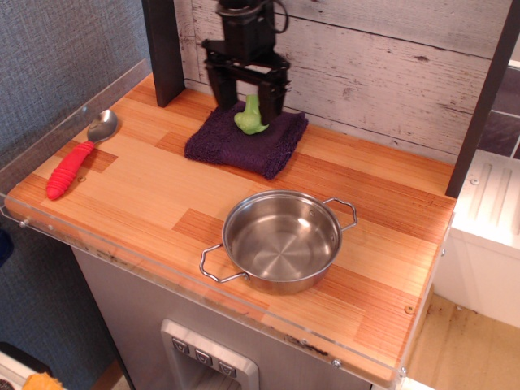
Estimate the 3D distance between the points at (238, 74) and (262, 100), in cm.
3.9
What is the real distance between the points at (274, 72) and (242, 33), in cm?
4.5
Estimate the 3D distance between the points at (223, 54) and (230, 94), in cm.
5.6
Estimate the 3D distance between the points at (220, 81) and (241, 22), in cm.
7.9
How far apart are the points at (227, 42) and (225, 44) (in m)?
0.003
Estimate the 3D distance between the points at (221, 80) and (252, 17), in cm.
8.1
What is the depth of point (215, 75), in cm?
48.8
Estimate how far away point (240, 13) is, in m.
0.424
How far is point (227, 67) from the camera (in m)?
0.488
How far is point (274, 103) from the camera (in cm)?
48.6
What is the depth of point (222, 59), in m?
0.493
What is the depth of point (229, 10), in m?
0.431
